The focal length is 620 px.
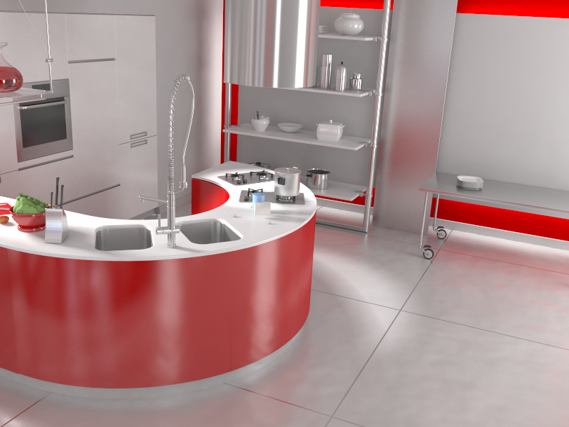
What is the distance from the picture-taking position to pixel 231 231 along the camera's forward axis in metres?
3.77

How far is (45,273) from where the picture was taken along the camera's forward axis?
3276 millimetres

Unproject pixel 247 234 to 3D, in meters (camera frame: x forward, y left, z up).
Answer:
(3.64, 0.22, -0.12)

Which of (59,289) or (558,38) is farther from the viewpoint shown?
(558,38)

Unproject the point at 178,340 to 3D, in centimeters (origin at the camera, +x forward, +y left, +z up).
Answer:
(344, 59, -70)

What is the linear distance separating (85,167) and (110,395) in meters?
2.57

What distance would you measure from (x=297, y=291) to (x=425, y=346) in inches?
39.7

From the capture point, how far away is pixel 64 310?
3322 millimetres

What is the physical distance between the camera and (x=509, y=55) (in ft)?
18.8

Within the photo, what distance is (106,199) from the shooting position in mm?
5848

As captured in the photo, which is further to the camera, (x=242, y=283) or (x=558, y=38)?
(x=558, y=38)

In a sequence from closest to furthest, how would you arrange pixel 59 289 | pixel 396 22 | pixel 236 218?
1. pixel 59 289
2. pixel 236 218
3. pixel 396 22

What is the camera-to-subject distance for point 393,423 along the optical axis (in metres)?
3.42

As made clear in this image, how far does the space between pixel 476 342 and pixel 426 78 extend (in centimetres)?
278

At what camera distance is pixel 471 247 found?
6162 mm

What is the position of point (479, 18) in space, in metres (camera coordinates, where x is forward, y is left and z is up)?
(5.75, -1.80, 1.80)

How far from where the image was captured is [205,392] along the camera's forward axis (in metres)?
3.62

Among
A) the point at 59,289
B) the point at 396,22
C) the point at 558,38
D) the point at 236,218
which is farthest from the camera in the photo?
the point at 396,22

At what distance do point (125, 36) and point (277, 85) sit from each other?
7.44 ft

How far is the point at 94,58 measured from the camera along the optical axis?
5.38 m

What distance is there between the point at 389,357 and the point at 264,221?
1233 mm

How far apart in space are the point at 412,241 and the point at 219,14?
11.0 ft

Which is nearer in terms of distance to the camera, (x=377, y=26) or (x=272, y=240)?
(x=272, y=240)
